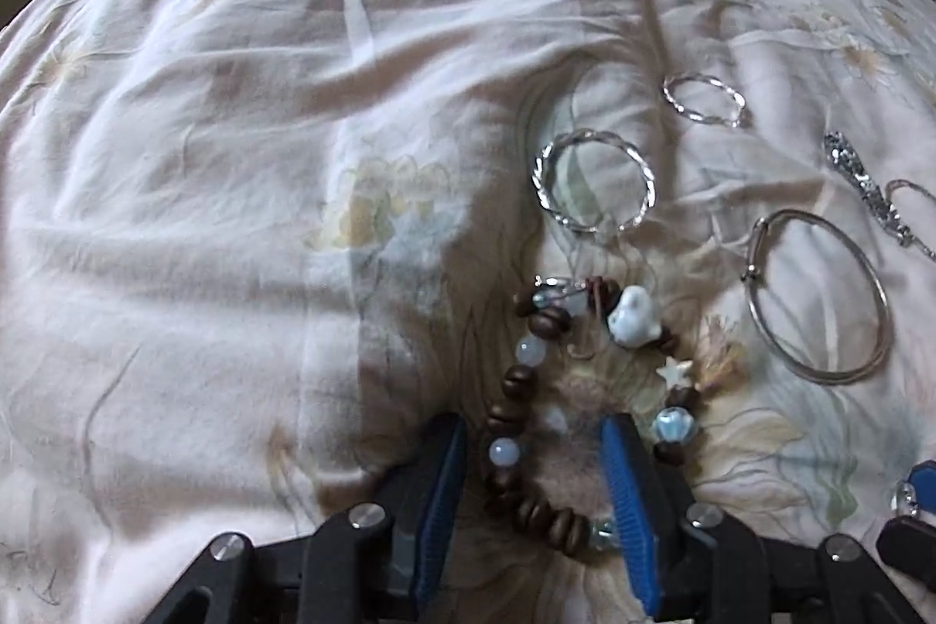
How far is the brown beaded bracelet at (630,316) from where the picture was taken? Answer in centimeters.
~12.3 cm

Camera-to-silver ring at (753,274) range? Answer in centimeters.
~14.7 cm

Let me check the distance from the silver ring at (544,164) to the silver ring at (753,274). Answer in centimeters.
~7.7 cm

